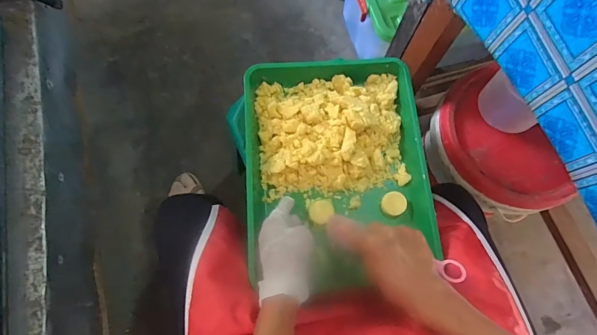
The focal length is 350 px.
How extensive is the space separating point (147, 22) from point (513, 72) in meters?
1.11

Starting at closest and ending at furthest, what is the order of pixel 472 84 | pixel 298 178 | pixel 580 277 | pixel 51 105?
pixel 298 178
pixel 51 105
pixel 472 84
pixel 580 277

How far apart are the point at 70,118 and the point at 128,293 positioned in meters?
0.47

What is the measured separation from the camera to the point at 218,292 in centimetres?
43.5

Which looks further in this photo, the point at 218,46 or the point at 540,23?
the point at 218,46

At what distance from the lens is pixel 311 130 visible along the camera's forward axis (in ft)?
1.84

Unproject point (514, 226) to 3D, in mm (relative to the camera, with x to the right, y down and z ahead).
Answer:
(625, 171, 1021)

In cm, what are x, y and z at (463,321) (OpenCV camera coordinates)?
(17.0, 15.8, 36.2)

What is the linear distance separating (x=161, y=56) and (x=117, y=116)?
247 millimetres

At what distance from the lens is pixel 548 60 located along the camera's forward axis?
0.40m

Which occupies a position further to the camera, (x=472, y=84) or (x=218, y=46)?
(x=218, y=46)

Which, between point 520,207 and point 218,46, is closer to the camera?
point 520,207

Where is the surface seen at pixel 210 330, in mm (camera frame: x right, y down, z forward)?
(-103, 192, 416)

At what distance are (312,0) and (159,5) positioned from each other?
51.5cm

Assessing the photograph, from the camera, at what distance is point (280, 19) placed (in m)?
1.20

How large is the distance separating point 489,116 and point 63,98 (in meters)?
0.85

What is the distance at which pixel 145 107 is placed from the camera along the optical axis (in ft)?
3.60

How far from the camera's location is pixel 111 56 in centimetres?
111.2

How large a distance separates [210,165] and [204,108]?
16.8cm

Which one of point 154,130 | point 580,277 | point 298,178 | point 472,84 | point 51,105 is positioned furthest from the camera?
point 154,130

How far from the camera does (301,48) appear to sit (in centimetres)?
118.1

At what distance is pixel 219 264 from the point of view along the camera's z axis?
18.27 inches

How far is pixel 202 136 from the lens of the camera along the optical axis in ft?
3.26
